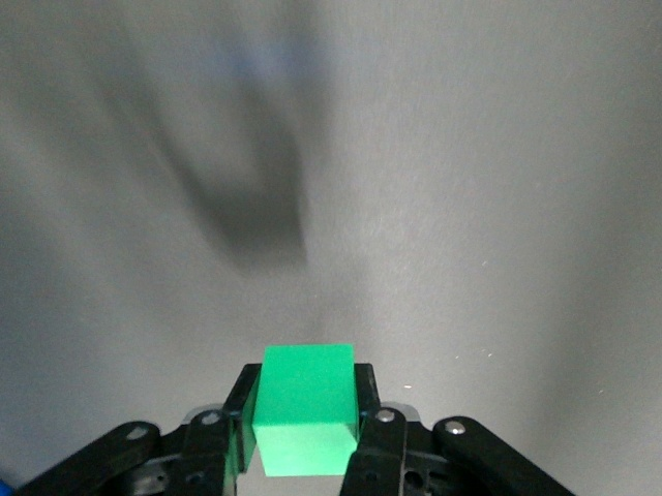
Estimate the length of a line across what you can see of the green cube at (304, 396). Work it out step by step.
Real size ≈ 4.7 cm
Edges: (303, 345), (306, 475)
Size in the image = √((306 − 303)² + (475 − 345)²) = 130 px
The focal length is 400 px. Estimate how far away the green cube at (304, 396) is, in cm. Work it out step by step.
Depth = focal length × real size ÷ size in the image = 400 × 4.7 ÷ 130 = 14.5 cm
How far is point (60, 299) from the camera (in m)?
0.205
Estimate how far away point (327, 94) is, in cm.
16.1
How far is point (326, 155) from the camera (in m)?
0.176
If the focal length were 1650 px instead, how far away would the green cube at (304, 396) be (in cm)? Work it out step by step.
Depth = focal length × real size ÷ size in the image = 1650 × 4.7 ÷ 130 = 59.7 cm
